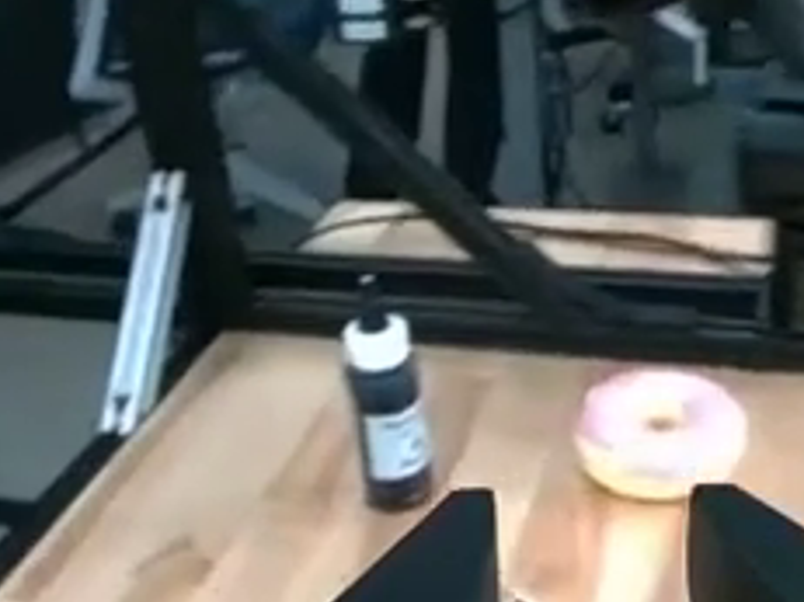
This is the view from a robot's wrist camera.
**Someone meant to say 'the right one' of the small bottle at (381, 346) and the pink donut, as the camera sees them, but said 'the left one' by mistake. Which did they intend, the pink donut or the small bottle at (381, 346)?**
The pink donut

**If a flashlight at the pink donut were aimed straight at the small bottle at (381, 346), which way across the photo would its beam point, left or right?**
Left

